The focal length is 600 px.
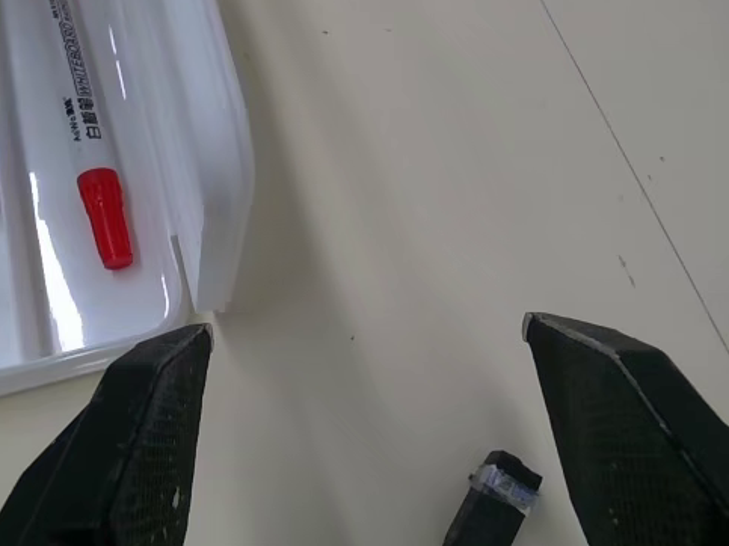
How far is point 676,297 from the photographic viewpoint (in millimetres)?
229

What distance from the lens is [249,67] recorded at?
22.8cm

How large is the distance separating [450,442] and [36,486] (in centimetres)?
15.1

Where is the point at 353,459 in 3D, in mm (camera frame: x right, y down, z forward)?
(-3, 58, 185)

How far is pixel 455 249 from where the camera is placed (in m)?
0.218

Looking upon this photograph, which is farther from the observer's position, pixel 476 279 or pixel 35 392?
pixel 476 279

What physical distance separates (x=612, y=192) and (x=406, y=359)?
0.110 m

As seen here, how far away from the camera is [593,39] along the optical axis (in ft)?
0.874

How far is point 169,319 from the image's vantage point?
184 mm

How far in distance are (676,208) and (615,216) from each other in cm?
2.7

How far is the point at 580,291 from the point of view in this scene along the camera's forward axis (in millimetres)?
222

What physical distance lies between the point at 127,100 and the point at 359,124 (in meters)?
0.086

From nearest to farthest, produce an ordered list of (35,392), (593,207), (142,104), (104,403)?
(104,403)
(35,392)
(142,104)
(593,207)

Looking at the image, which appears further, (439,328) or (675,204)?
(675,204)

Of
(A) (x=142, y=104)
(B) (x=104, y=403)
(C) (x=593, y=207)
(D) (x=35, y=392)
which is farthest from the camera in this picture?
(C) (x=593, y=207)

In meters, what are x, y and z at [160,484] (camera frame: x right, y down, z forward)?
(-0.025, 0.026, 0.071)

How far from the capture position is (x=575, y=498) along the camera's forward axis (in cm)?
9.0

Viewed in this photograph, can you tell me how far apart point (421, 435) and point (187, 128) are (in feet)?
0.420

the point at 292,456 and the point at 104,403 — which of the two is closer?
the point at 104,403

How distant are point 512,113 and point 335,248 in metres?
0.095

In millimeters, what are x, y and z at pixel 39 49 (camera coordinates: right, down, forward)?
(-119, -82, 209)

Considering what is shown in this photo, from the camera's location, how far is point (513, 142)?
239 mm

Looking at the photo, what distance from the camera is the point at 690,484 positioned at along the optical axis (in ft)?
0.211
